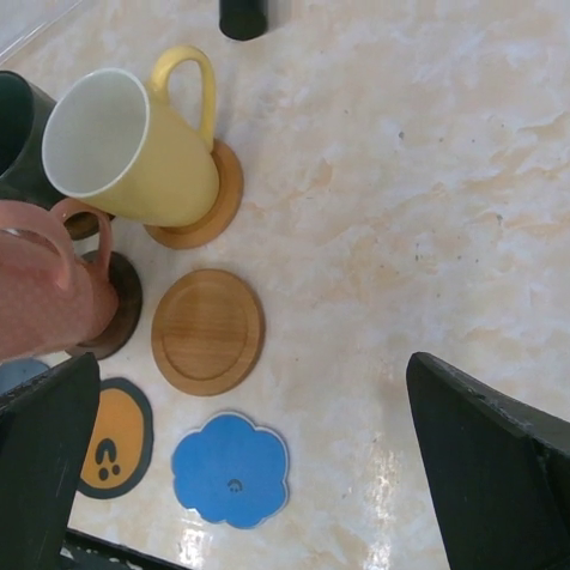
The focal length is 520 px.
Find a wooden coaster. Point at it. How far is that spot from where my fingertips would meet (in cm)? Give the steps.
Where the fingertips would meet: at (252, 362), depth ≈ 14.9 cm
Wooden coaster: at (207, 320), depth ≈ 36.9 cm
Ahead = object depth - fingertip depth = 36.9 - 14.9 = 22.0 cm
Right of the fingertips ≈ -3.8 cm
Down from the fingertips ≈ 0.0 cm
Distance = √(ahead² + right² + down²) = √(22.0² + (-3.8)² + 0.0²) = 22.3 cm
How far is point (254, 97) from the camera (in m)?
0.392
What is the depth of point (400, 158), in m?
0.338
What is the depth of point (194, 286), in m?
0.378
